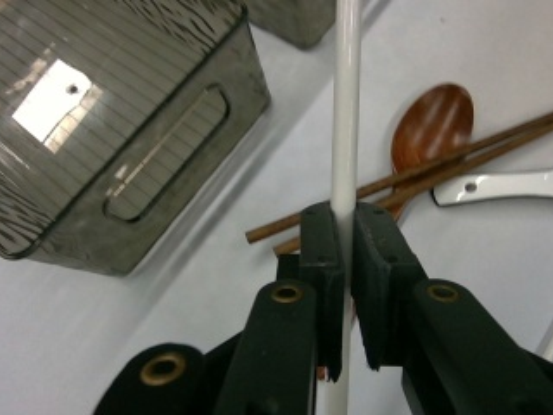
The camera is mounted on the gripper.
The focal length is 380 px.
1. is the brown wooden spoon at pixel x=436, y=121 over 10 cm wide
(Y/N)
N.
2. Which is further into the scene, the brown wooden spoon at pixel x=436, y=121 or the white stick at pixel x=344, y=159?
brown wooden spoon
